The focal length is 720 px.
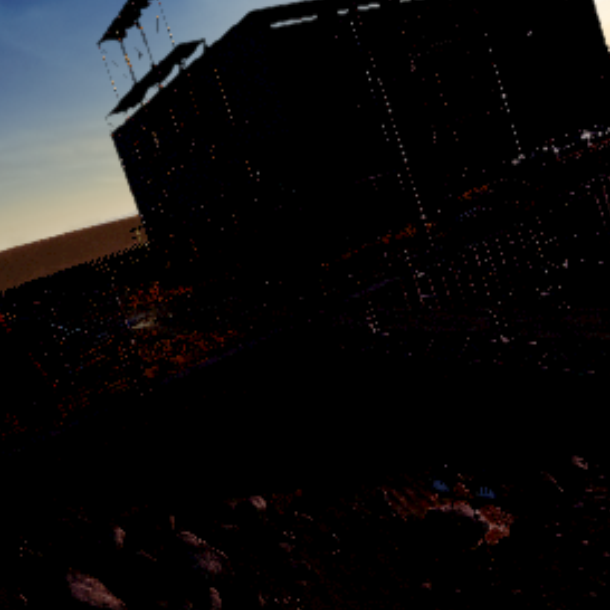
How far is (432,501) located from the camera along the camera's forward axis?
18.8 m

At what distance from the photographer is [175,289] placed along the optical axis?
121ft

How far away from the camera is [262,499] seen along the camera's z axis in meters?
16.9

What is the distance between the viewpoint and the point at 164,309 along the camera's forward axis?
3264 centimetres

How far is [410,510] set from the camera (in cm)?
1781
